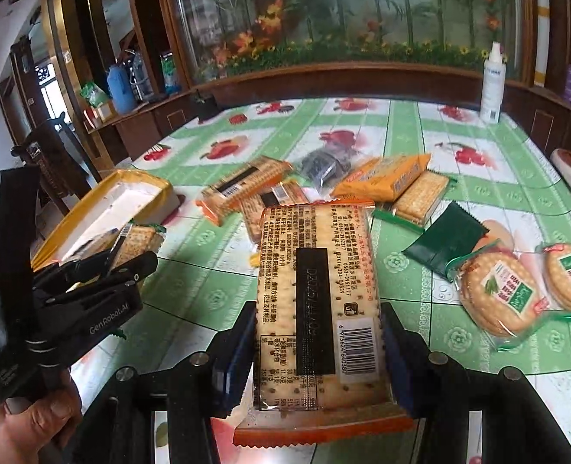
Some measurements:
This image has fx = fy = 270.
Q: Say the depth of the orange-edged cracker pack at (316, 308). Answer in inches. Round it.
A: Maybe 4 in.
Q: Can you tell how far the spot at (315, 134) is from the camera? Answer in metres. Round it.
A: That's 0.43 m.
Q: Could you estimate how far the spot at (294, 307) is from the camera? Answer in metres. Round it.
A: Depth: 0.10 m.
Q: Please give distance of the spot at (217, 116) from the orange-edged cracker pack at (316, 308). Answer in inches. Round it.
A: My estimate is 25 in.
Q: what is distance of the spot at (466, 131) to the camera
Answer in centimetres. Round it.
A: Looks like 36 cm.
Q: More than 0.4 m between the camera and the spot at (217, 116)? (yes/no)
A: yes
